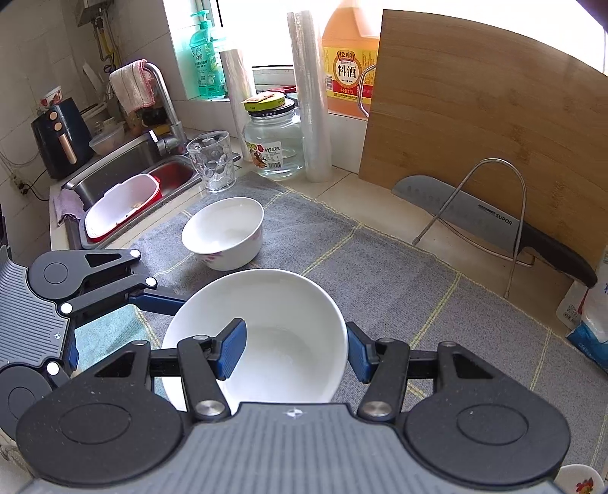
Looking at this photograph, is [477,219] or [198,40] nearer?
[477,219]

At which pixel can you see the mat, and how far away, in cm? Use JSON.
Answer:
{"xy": [380, 274], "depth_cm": 33.0}

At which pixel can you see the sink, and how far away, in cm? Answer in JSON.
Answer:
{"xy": [125, 171], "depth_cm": 91.4}

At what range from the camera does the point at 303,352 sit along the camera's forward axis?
15.3 centimetres

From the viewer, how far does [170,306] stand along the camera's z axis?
17.1 centimetres

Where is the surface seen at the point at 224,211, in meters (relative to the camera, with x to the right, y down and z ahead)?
(-0.099, -0.069, 0.390)

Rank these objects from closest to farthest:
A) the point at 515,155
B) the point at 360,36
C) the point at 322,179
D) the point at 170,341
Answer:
the point at 170,341
the point at 515,155
the point at 360,36
the point at 322,179

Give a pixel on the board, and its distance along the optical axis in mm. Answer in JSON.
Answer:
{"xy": [475, 114], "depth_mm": 243}

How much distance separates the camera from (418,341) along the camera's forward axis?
26.5cm

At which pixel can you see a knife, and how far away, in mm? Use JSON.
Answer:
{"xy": [475, 213], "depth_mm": 281}

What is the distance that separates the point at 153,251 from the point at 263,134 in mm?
267

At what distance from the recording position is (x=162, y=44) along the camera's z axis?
0.64 m

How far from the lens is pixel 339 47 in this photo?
35.4cm

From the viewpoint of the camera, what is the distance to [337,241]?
0.38 meters

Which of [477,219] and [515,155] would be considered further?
[477,219]

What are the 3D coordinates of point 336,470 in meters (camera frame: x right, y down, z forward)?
(0.007, 0.035, 0.037)

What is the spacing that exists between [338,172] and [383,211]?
0.14 m

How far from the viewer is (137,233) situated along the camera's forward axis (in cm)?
46.4

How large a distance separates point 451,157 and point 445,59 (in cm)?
12.3

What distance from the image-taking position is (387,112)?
1.033 ft

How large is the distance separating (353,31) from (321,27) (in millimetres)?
69
